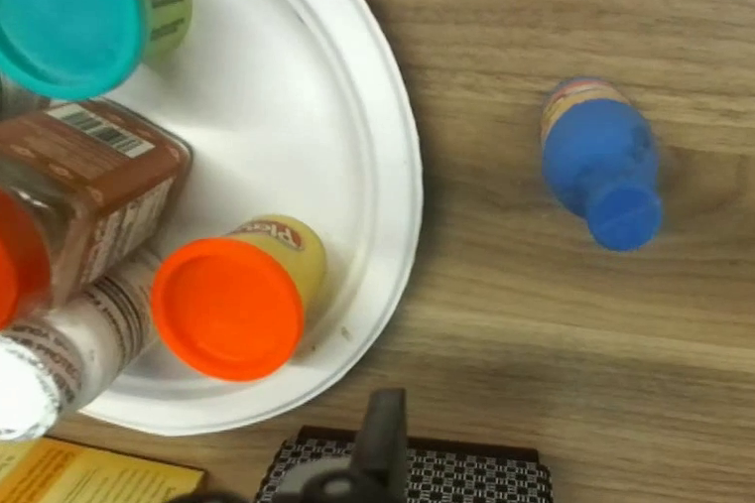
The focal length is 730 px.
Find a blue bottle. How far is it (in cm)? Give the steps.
Pixel: (601, 155)
Edges: (542, 168), (658, 160)
Size in pixels = sqrt((658 - 542)**2 + (168 - 160)**2) = 116 px
True size ~ 3.2 cm
Distance = focal length * true size / size in pixels = 730 * 3.2 / 116 = 20.1 cm
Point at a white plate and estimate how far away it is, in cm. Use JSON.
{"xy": [275, 90], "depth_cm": 26.5}
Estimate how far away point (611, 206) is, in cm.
16.4
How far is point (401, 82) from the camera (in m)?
0.243
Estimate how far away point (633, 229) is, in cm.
16.5
